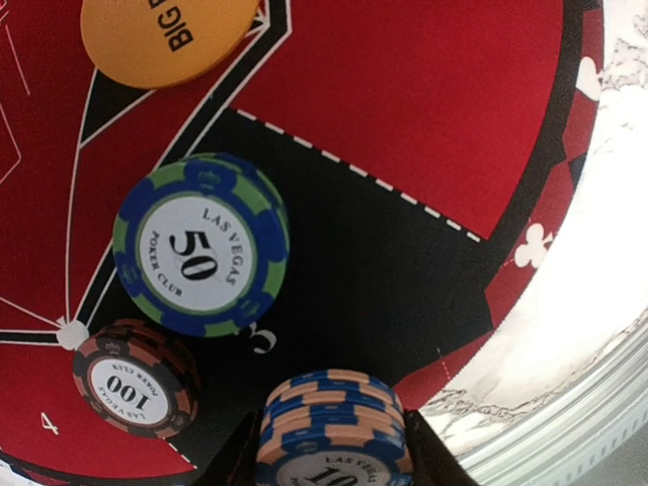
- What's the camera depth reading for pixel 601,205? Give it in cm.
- approx. 9.5 cm
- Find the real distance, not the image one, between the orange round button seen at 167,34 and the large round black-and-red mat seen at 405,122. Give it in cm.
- approx. 6.3 cm
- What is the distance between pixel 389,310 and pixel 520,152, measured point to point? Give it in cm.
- approx. 6.0 cm
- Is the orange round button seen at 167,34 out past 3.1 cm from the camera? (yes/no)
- yes
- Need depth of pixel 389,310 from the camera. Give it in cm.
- approx. 9.6 cm
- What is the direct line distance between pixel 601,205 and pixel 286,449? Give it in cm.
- approx. 12.6 cm
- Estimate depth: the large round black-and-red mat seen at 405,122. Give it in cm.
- approx. 8.0 cm
